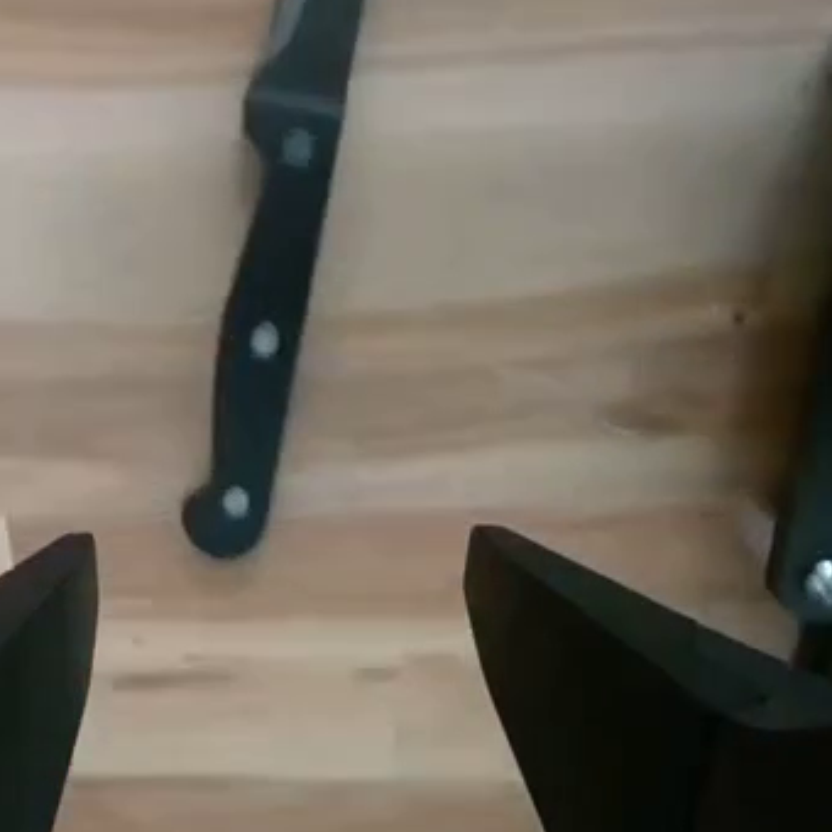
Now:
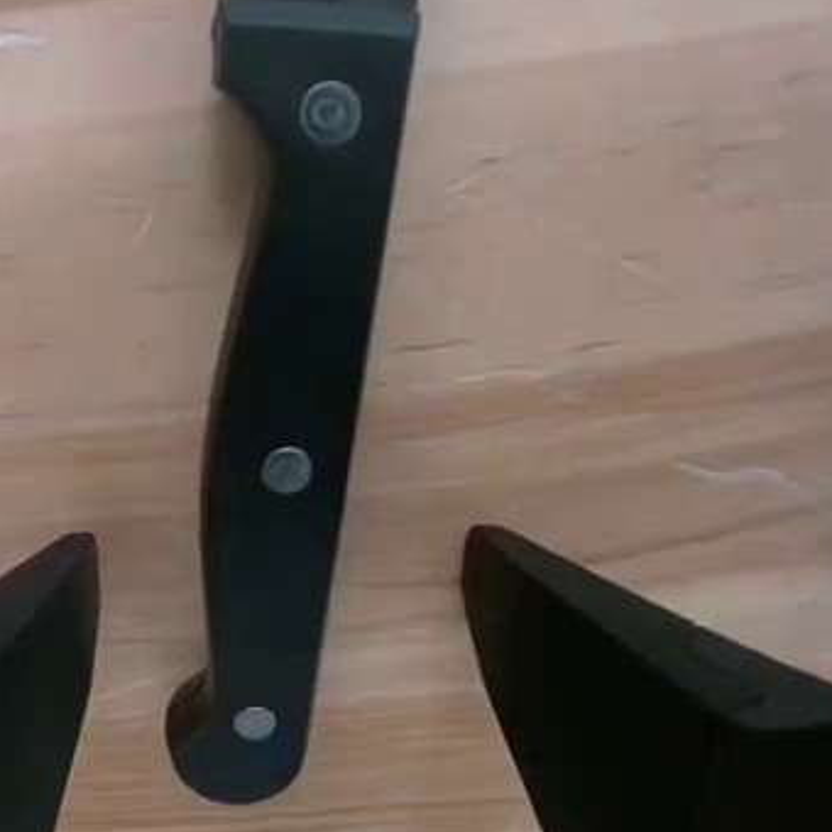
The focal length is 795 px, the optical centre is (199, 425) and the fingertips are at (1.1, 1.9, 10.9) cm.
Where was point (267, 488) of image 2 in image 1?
[254, 347]
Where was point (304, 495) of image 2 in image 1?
[274, 361]
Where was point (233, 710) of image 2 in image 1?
[223, 492]
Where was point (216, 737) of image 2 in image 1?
[211, 513]
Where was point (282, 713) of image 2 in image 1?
[252, 497]
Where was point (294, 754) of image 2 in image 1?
[258, 527]
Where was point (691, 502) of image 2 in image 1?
[500, 393]
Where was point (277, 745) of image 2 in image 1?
[248, 521]
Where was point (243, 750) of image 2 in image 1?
[226, 519]
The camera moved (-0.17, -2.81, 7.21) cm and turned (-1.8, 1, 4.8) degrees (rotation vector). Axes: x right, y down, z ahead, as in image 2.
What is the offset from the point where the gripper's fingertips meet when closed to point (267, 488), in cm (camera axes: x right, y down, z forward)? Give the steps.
In image 1: (254, 347)
Lens distortion: small
Corrected for the turn = (254, 347) rotated by (1.8, -1, -4.8) degrees = (232, 318)
Parallax in y = 318 - 488 = -170 px
Pixels from centre = 318 - 425 = -107 px
Depth = (focal length × move down - pixels from centre × move ahead) / parallax = (795 × (-2.81) - (-107) × 7.21) / (-170) = (-2233.95 - (-771.47)) / (-170) = -1462.48 / (-170) = 8.6 cm
Right of the camera = (x - centre x) × depth / focal length = (267 - 199) × 8.6 / 795 = 0.7 cm
Down from the camera = (y - centre y) × depth / focal length = (488 - 425) × 8.6 / 795 = 0.7 cm
From the fingertips = (right, down, depth) - fingertips = (0.7, 0.7, 8.6) - (1.1, 1.9, 10.9) = (-0.4, -1.2, -2.3) cm
If I closed now, would that point be between the fingertips? no
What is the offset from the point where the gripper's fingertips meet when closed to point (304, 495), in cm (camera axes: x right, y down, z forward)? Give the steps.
In image 1: (274, 361)
Lens distortion: small
Corrected for the turn = (274, 361) rotated by (1.8, -1, -4.8) degrees = (254, 330)
Parallax in y = 330 - 495 = -165 px
Pixels from centre = 330 - 425 = -95 px
Depth = (focal length × move down - pixels from centre × move ahead) / parallax = (795 × (-2.81) - (-95) × 7.21) / (-165) = (-2233.95 - (-684.95)) / (-165) = -1549 / (-165) = 9.4 cm
Right of the camera = (x - centre x) × depth / focal length = (304 - 199) × 9.4 / 795 = 1.2 cm
Down from the camera = (y - centre y) × depth / focal length = (495 - 425) × 9.4 / 795 = 0.8 cm
From the fingertips = (right, down, depth) - fingertips = (1.2, 0.8, 9.4) - (1.1, 1.9, 10.9) = (0.1, -1.1, -1.5) cm
If I closed now, would that point be between the fingertips? maybe
